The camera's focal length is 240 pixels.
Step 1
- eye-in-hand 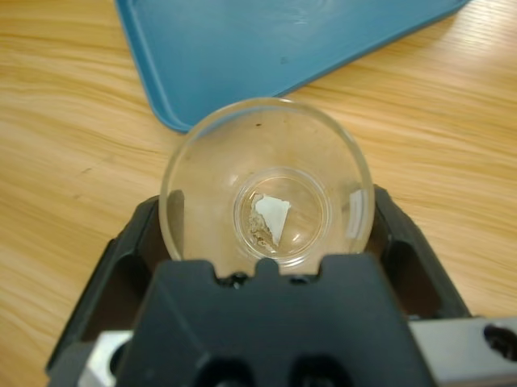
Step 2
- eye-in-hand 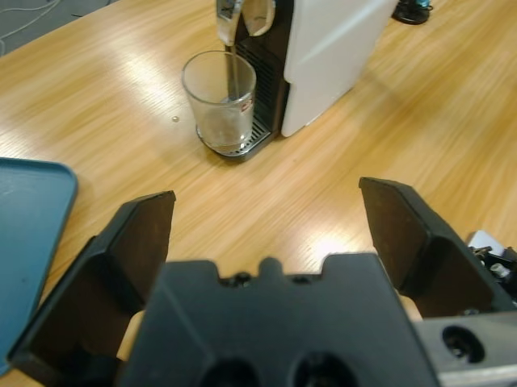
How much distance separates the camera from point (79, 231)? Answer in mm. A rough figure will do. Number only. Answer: 277
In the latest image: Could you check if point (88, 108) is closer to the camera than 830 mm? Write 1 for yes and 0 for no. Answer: 1
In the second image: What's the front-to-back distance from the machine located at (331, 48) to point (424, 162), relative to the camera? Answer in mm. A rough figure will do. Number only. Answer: 106
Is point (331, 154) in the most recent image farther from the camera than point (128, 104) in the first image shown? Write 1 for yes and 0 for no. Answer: 1
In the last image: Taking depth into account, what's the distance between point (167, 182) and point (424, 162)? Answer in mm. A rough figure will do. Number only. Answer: 370
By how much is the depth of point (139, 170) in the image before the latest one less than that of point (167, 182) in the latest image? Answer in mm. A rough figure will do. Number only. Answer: 125
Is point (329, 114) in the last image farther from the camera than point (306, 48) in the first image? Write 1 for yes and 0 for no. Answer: 1
